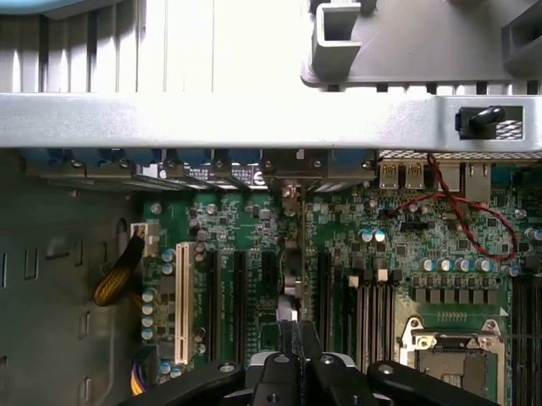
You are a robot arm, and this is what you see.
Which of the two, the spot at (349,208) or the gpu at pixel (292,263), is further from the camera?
the spot at (349,208)

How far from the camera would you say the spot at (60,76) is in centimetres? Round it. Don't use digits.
twenty-seven centimetres

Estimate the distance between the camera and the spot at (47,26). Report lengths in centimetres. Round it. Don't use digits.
twenty-seven centimetres

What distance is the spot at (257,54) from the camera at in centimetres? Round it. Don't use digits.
twenty-seven centimetres

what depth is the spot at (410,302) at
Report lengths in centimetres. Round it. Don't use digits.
twenty-five centimetres

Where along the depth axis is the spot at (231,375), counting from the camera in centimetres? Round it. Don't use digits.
nine centimetres

